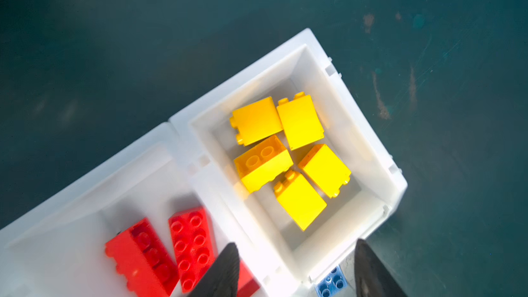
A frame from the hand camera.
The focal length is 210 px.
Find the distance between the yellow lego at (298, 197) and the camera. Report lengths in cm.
About 19.8 cm.
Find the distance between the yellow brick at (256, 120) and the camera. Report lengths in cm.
About 19.4 cm.
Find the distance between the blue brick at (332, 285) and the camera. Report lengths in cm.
About 21.5 cm.
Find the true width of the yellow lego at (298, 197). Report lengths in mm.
About 43 mm.
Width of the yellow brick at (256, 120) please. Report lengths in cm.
About 3.8 cm.
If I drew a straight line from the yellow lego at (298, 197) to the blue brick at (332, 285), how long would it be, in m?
About 0.096 m.
